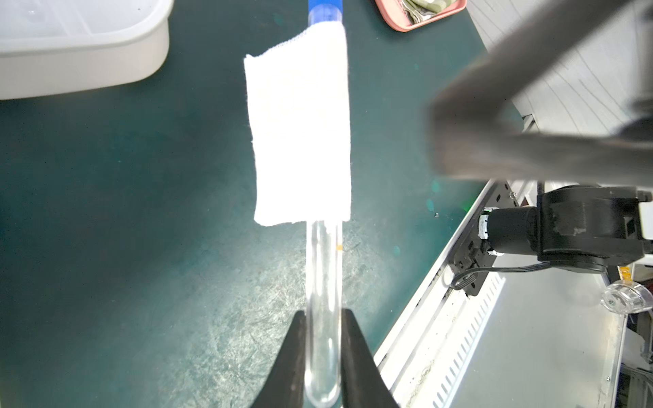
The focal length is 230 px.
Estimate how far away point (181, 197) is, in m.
0.19
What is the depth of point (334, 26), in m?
0.08
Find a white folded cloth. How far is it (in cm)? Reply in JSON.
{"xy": [300, 123], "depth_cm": 8.3}
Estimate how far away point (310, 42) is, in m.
0.08
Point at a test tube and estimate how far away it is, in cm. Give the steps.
Position in the image: (323, 269)
Edge pixels: (305, 313), (341, 313)
Apparent size = 341 - 305 = 36 px
True size ≈ 1.4 cm
Distance from the camera = focal length × true size / apparent size = 230 × 1.4 / 36 = 8.9 cm
